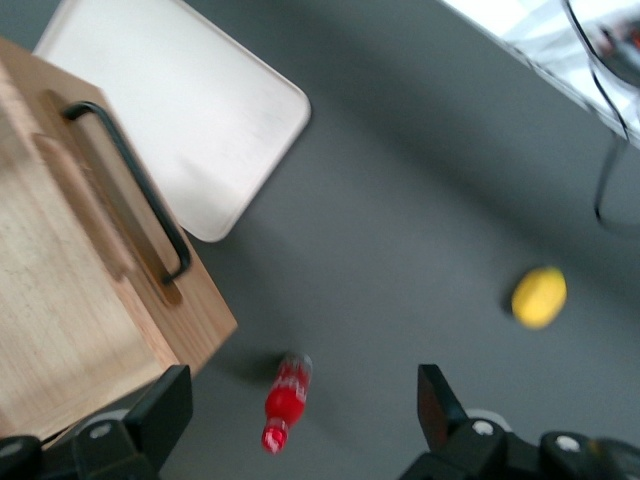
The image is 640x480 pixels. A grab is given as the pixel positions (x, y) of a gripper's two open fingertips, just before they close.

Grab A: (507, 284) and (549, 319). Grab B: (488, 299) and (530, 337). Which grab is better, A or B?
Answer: A

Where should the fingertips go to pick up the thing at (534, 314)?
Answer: [[510, 280], [560, 307]]

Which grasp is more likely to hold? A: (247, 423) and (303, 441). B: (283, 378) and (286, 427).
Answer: A

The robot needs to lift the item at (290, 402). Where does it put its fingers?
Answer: [[258, 423], [297, 426]]

